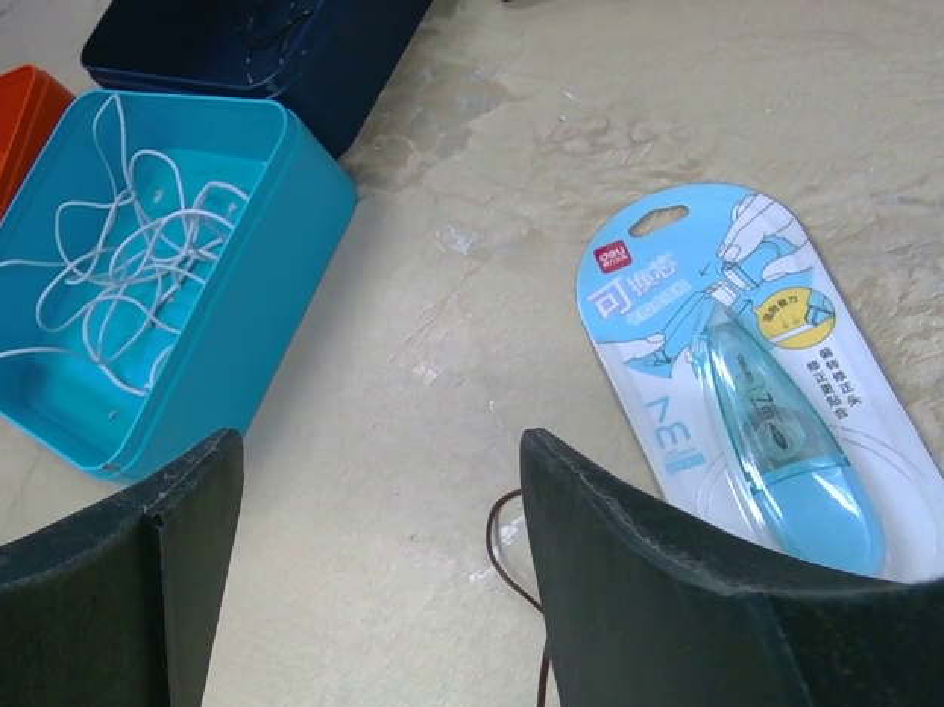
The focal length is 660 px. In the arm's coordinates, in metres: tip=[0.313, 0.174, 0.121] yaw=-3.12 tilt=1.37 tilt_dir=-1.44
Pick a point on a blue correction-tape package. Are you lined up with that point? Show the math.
Blue correction-tape package: at (764, 380)
Where the gripper would land if it went straight down: (524, 533)
Offset right in the picture ≈ 0.086 m
Offset up in the picture ≈ 0.034 m
Picture right, in the arm's axes = (cos(yaw), sin(yaw)) = (cos(-3.12), sin(-3.12)) = (-1.000, -0.022)
Picture up, in the arm's axes = (-sin(yaw), cos(yaw)) = (0.022, -1.000)
Move = offset right × picture right + offset up × picture up = 0.086 × (-1.000, -0.022) + 0.034 × (0.022, -1.000) = (-0.085, -0.036) m
Goal = tip + move = (0.313, 0.174) + (-0.085, -0.036) = (0.228, 0.138) m
Length of the move = √((-0.085)² + (-0.036)²) = 0.092 m
Lined up (within 0.02 m)? 0.092 ≥ 0.02, so no
